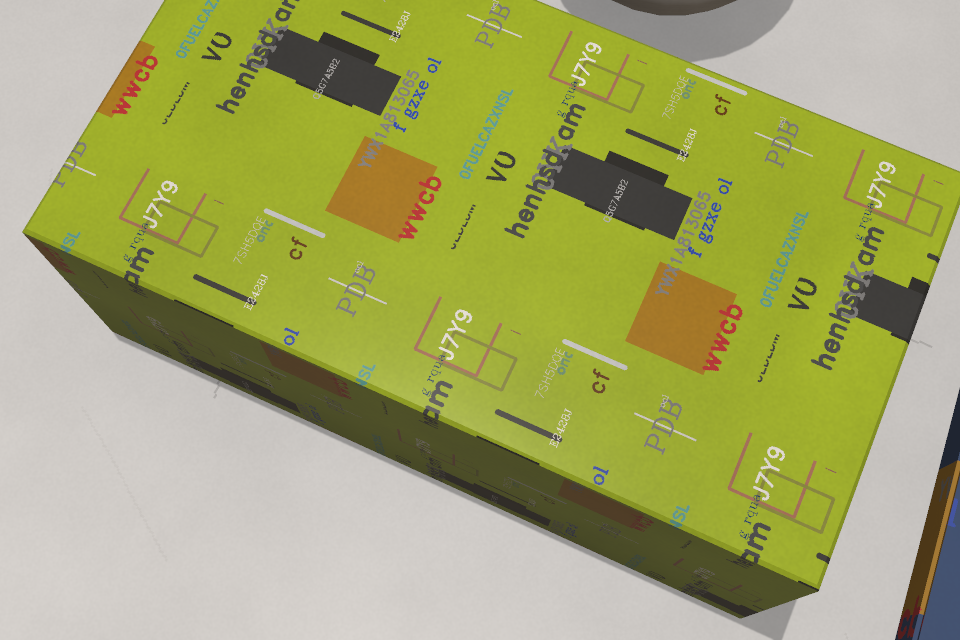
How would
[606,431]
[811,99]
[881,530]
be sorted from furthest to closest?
[811,99] → [881,530] → [606,431]

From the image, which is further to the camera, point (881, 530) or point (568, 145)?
point (881, 530)

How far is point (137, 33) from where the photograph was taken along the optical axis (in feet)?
1.049

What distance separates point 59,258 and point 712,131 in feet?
0.423

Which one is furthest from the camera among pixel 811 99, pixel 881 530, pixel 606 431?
pixel 811 99

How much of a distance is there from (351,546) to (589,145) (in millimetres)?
107

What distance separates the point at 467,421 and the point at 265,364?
4.8 cm

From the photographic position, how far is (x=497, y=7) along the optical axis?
0.249 meters

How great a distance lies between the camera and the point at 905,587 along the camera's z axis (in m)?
0.280

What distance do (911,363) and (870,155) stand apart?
0.245 ft

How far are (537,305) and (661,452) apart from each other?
0.115ft

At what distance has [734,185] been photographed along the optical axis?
23.8 centimetres

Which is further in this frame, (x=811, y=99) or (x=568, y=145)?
(x=811, y=99)

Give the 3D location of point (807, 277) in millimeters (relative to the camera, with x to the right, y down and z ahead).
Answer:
(61, -8, 233)

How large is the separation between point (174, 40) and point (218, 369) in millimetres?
74

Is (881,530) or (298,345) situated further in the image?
(881,530)

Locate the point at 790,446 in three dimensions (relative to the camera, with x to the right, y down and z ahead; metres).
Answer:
(0.056, 0.023, 0.223)

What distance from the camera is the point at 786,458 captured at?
8.74 inches

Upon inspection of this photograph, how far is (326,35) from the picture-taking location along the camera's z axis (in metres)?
0.247

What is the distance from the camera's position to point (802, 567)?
0.216 metres

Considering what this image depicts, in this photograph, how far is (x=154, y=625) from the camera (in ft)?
0.903

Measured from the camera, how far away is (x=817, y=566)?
0.710 feet

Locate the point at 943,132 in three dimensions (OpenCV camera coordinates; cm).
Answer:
(11.7, -4.7, 31.4)
